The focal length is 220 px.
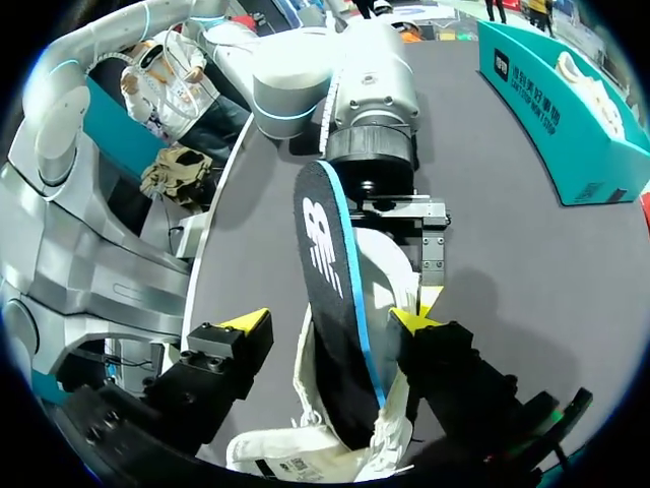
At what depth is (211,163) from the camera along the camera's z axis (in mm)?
1689

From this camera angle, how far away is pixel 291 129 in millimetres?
304

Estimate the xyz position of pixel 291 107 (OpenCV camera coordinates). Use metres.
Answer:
(-0.047, -0.168, 0.247)

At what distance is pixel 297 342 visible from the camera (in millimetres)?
241

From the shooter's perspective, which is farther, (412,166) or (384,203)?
(384,203)

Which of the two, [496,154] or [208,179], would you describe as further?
[208,179]

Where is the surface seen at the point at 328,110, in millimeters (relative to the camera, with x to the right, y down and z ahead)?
(1, -143, 220)

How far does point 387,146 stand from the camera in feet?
0.42

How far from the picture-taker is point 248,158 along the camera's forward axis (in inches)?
17.79

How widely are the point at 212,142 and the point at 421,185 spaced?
1.18m

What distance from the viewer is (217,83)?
88.5cm

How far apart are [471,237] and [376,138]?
0.17 metres

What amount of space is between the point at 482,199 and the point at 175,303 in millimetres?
793

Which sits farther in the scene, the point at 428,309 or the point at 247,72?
the point at 247,72

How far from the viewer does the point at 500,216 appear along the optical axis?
19.7cm

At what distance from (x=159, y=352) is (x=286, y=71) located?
3.747ft

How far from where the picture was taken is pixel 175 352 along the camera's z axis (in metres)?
0.62

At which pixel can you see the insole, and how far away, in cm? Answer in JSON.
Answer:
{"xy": [323, 245], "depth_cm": 11.3}
